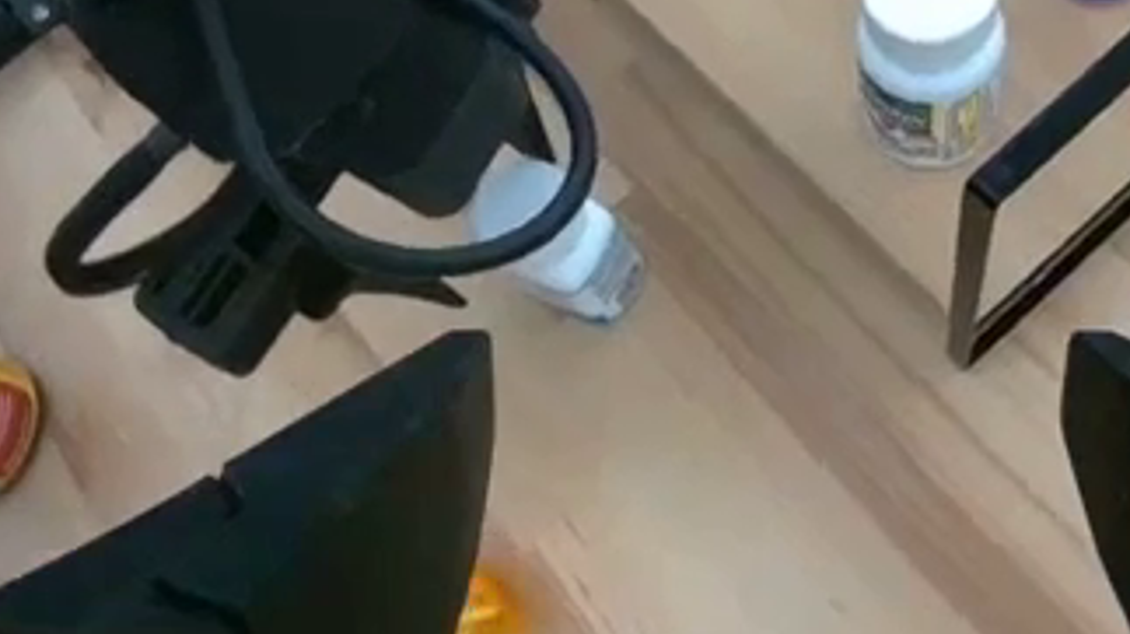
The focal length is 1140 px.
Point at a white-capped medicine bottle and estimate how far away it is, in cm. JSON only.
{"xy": [928, 29], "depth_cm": 35.9}
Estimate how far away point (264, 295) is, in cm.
33.7
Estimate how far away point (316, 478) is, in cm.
7.4
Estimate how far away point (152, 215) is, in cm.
55.9
